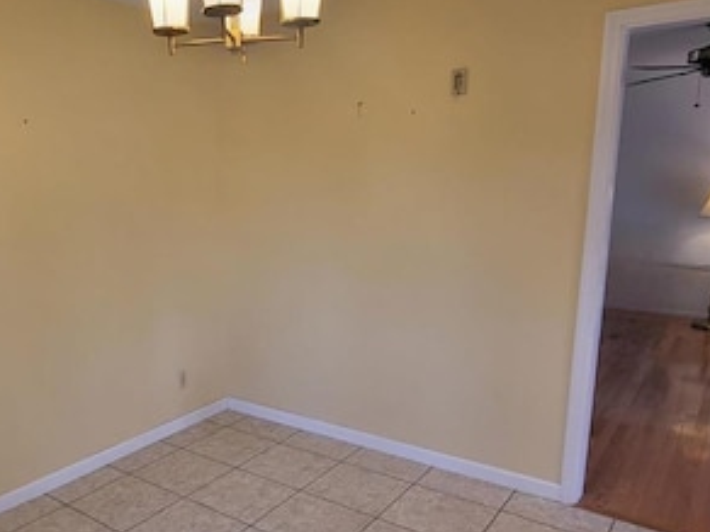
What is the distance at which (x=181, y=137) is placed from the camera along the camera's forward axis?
3.28 metres

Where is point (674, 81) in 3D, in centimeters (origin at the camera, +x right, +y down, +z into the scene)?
(303, -185, 691)

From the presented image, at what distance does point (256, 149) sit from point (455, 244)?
1285mm

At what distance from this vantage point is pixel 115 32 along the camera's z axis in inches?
110

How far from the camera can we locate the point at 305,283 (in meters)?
3.51

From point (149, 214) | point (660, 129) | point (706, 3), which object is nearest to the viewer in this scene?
point (706, 3)

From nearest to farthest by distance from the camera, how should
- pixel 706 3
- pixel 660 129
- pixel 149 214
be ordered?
pixel 706 3, pixel 149 214, pixel 660 129

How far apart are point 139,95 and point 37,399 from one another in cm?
168

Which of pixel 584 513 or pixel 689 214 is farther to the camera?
pixel 689 214

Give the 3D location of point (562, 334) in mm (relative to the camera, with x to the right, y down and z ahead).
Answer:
(867, 309, 2922)

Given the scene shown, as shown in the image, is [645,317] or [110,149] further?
[645,317]

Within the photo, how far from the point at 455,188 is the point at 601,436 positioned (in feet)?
5.95

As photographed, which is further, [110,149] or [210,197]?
[210,197]

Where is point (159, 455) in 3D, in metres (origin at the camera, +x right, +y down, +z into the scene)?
(-1.13, 1.09, 3.16)

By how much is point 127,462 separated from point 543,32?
2916 mm

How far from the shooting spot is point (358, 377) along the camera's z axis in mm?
3447

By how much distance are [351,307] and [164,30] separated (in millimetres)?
2035

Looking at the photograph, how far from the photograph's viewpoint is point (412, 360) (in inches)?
129

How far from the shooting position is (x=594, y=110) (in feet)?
8.90

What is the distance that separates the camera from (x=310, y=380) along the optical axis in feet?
11.8

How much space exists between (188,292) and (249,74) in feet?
4.43

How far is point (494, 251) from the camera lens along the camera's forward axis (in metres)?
2.99

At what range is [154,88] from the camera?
3071mm
